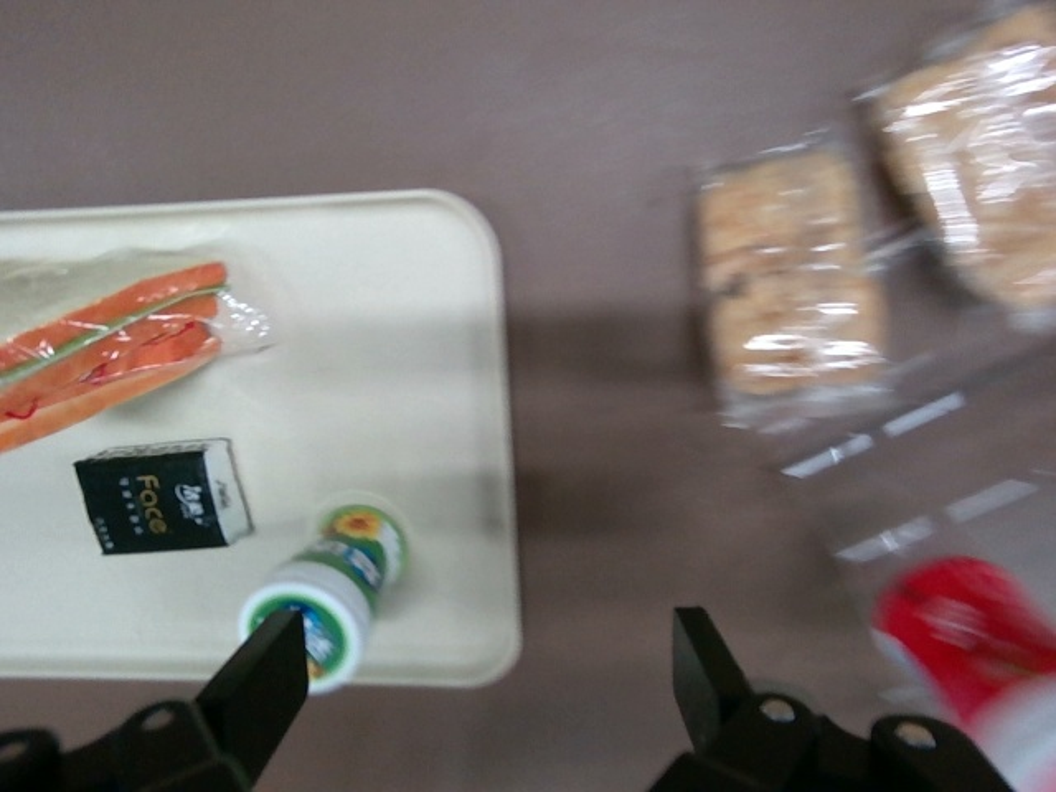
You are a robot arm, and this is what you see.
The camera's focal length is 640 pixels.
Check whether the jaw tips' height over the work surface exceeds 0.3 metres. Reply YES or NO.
NO.
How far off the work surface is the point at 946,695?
Approximately 0.139 metres.
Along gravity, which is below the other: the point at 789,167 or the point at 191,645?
The point at 191,645.
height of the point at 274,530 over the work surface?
Approximately 0.000 metres.
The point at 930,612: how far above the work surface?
Approximately 0.113 metres.
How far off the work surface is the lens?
Approximately 0.312 metres.
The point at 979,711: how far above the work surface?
Approximately 0.153 metres.
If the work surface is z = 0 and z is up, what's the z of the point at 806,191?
Approximately 0.031 metres.
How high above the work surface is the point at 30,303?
Approximately 0.072 metres.
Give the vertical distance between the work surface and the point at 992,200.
Approximately 0.038 metres.
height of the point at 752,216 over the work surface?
Approximately 0.031 metres.
